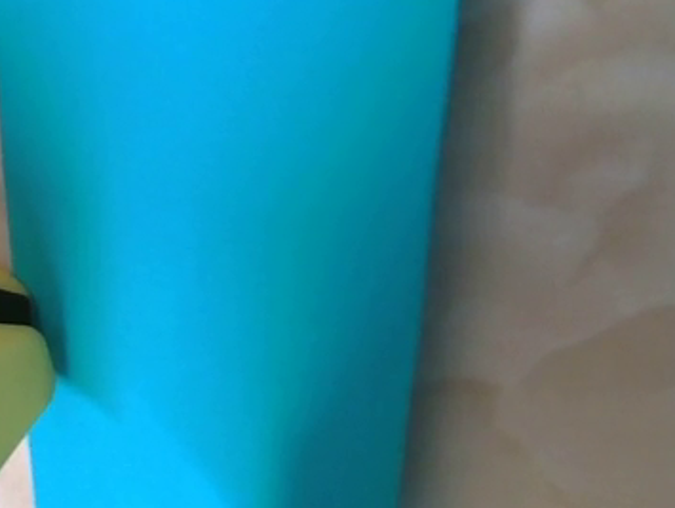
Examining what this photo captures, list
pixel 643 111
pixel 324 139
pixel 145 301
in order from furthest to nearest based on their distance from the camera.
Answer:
pixel 145 301 → pixel 324 139 → pixel 643 111

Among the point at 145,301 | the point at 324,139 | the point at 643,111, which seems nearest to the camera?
the point at 643,111

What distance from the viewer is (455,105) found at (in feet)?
0.27

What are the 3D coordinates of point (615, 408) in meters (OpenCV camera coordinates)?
(0.029, 0.016, 0.079)

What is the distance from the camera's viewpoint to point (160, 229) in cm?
11.4

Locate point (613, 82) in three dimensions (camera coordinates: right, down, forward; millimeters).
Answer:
(26, -16, 73)

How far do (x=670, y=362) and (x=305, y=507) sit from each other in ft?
0.18

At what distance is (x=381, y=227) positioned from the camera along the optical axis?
90 millimetres

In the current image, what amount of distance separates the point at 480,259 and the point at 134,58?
6.0 cm

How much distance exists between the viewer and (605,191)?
0.07 meters

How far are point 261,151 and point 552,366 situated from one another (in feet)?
0.15

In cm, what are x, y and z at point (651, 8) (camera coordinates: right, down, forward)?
(2.8, -2.2, 7.0)

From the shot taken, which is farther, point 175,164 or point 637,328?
point 175,164

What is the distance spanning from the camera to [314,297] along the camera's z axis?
0.321 ft

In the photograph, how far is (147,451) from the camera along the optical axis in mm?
128

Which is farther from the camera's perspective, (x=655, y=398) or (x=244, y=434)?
(x=244, y=434)

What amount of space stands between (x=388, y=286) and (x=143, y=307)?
0.05 metres

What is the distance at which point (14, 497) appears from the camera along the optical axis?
17.0 cm

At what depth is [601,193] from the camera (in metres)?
0.08

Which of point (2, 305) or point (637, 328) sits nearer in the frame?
point (637, 328)

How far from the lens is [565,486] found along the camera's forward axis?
0.276 feet
